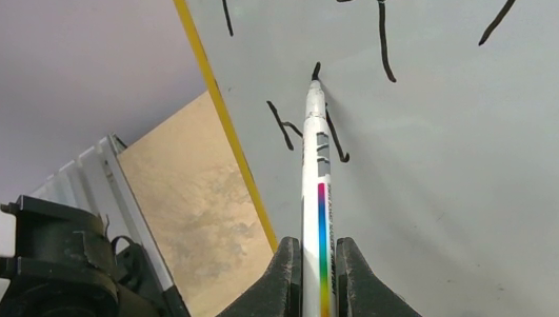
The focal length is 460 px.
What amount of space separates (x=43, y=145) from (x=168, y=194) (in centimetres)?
19.1

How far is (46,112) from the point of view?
0.56 meters

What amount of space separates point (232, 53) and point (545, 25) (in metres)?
0.14

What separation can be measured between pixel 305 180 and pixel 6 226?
0.21 m

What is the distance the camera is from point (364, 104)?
21.7 centimetres

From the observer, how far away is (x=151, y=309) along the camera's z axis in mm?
377

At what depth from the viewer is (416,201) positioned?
9.09 inches

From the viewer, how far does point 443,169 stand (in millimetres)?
213

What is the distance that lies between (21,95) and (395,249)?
1.529ft

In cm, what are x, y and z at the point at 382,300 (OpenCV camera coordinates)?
(2.1, 2.9, 8.9)

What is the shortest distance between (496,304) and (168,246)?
31.5 cm

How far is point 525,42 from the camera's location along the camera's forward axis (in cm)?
17.1

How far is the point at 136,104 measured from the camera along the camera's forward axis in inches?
23.88

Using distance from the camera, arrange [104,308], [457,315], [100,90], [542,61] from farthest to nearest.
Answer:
[100,90] > [104,308] > [457,315] > [542,61]

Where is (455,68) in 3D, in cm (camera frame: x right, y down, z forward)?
(7.4, -3.7, 18.8)

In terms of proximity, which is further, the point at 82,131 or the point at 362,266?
the point at 82,131

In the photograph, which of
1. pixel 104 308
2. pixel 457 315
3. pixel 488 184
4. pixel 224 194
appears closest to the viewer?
pixel 488 184

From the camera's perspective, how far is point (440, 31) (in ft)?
0.61

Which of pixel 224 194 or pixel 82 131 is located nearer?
pixel 224 194

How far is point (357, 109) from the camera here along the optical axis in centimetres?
22.0

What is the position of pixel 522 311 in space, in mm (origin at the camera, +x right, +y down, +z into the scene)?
(136, 85, 237)

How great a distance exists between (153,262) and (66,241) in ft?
0.51

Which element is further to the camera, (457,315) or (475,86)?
(457,315)
